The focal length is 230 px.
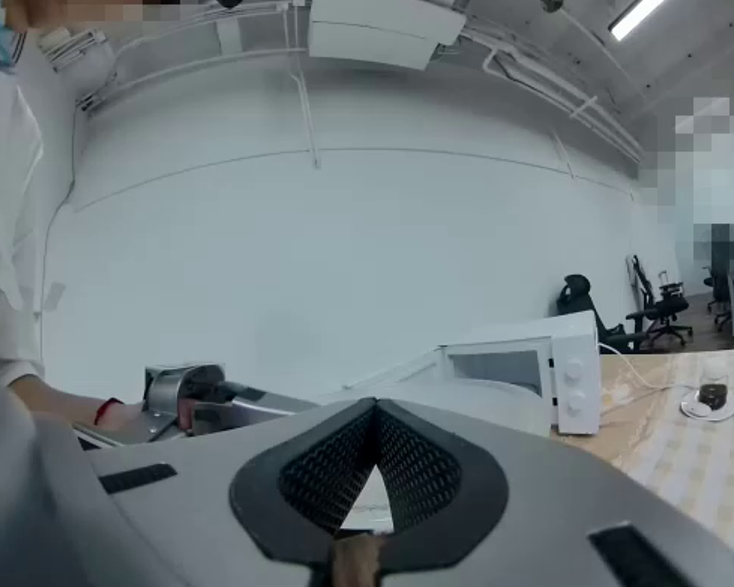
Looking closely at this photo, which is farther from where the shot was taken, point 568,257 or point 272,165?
point 568,257

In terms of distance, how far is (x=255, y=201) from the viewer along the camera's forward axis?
3.360 ft

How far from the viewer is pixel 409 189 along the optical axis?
1.236 metres

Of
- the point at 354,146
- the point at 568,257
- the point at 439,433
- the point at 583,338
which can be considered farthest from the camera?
the point at 568,257

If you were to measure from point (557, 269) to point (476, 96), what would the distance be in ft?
5.780

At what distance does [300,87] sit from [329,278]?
50.36 inches

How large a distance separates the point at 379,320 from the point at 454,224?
74.4 cm

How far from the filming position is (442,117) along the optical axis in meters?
1.416

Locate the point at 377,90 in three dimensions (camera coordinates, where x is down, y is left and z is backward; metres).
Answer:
(-1.481, -0.065, -1.316)

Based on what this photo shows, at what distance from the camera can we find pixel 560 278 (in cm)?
148.3

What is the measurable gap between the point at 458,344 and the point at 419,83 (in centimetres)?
207.2

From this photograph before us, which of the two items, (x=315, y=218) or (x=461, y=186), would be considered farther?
(x=461, y=186)

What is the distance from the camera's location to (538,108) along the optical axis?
1.885m

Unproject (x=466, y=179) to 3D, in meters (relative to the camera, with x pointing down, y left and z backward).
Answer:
(-0.776, -0.672, -1.361)

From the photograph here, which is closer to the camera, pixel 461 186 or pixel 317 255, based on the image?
pixel 317 255

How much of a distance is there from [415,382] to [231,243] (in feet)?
3.217

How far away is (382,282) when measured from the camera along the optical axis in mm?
1122

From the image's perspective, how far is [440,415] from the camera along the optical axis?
8.7cm

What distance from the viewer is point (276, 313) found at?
984 mm

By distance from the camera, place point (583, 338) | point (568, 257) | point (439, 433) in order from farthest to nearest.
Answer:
point (568, 257) → point (583, 338) → point (439, 433)

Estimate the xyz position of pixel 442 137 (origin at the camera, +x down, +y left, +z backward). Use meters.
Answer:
(-1.118, -0.532, -1.374)

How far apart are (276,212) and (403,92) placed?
1.386 metres

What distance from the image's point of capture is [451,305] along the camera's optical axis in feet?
3.940
